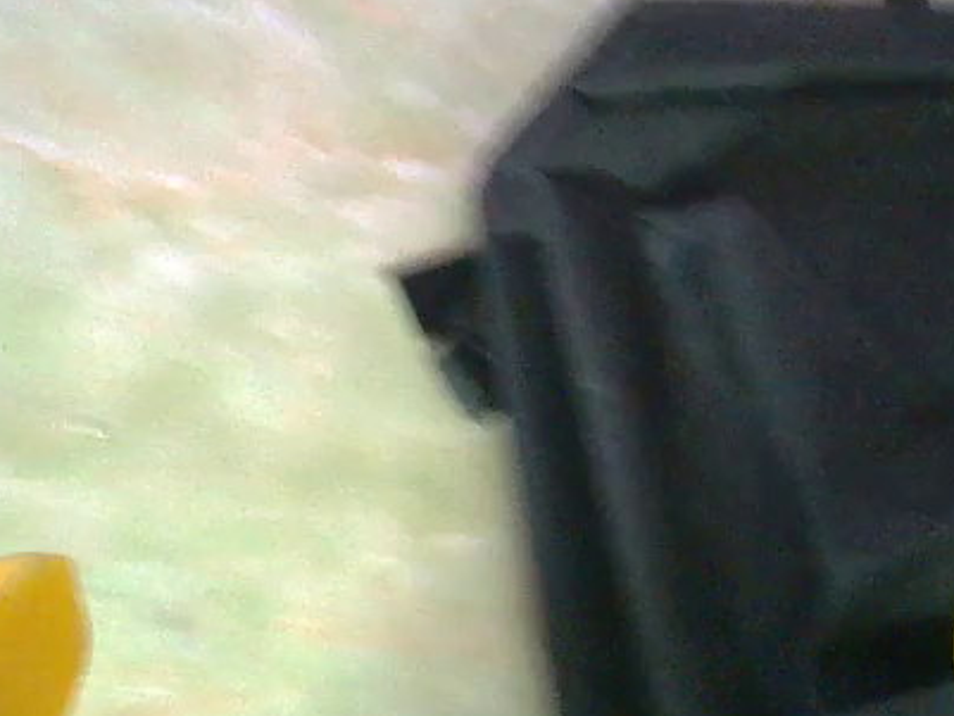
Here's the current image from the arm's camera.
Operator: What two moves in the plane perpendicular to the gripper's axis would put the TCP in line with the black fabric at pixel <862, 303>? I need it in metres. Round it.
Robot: Right by 0.10 m, down by 0.07 m.
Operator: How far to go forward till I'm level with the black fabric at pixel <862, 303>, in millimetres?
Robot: Approximately 163 mm.
